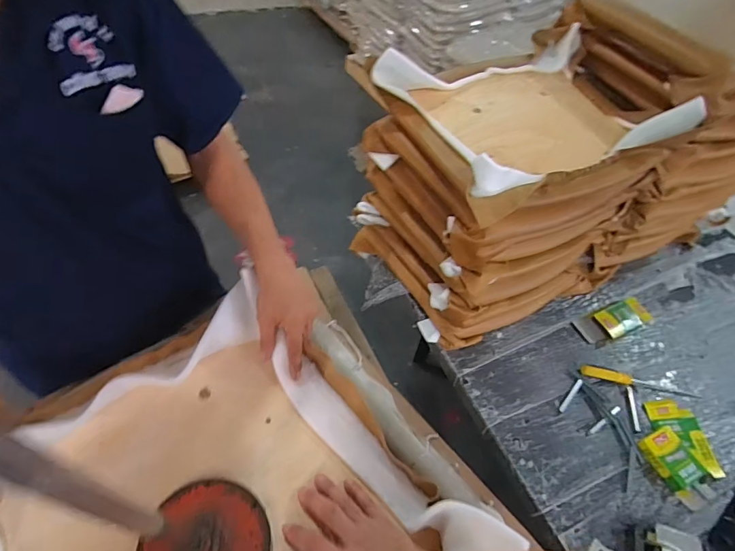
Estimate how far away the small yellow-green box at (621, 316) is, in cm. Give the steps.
Opposite edges: (601, 328), (644, 307)
Physical span ~ 12.3 cm
Span in the image = sqrt((644 - 601)**2 + (328 - 307)**2) = 48 px
Focal length ~ 440 px
Depth = focal length * physical span / span in the image = 440 * 12.3 / 48 = 112.8 cm
